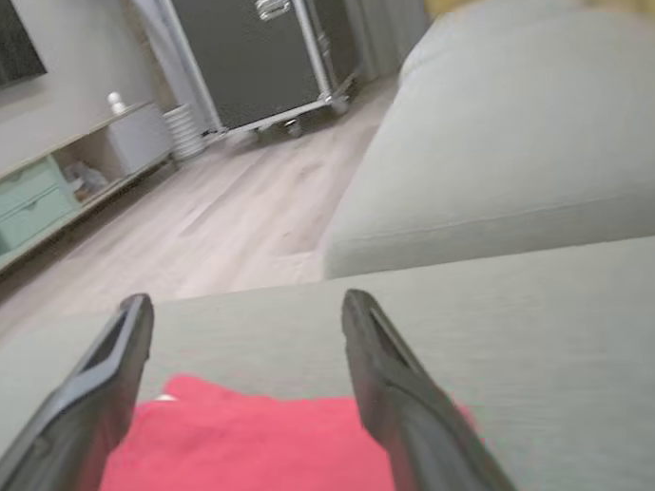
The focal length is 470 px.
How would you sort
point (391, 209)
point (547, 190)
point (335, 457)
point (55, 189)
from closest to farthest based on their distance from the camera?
1. point (335, 457)
2. point (547, 190)
3. point (391, 209)
4. point (55, 189)

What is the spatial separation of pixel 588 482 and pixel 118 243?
2.199 m

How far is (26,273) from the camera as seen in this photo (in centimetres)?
217.3

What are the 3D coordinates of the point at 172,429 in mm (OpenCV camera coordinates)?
(-83, 101, 240)

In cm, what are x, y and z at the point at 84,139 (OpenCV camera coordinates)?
(-145.9, -65.1, 265.2)

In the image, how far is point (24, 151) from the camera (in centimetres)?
238.2

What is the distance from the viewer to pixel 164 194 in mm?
2677

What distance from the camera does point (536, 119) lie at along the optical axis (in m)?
0.676

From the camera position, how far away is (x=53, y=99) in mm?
2632

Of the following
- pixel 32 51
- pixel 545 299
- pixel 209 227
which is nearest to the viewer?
pixel 545 299

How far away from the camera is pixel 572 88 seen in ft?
2.441

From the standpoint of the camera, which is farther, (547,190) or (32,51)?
(32,51)

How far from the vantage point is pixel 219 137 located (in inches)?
141.45

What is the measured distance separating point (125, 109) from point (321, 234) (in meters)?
2.087

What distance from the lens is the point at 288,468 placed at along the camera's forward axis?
205mm

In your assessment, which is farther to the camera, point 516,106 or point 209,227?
point 209,227

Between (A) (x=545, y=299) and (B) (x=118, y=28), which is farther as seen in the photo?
(B) (x=118, y=28)

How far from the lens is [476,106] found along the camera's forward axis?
804mm

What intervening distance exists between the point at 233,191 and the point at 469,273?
194.2 cm

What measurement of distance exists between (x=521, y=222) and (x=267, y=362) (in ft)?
1.087

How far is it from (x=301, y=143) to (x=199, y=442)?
2460 mm

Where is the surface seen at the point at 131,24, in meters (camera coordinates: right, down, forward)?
(-1.359, -1.555, 3.151)

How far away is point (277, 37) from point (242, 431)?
101.96 inches
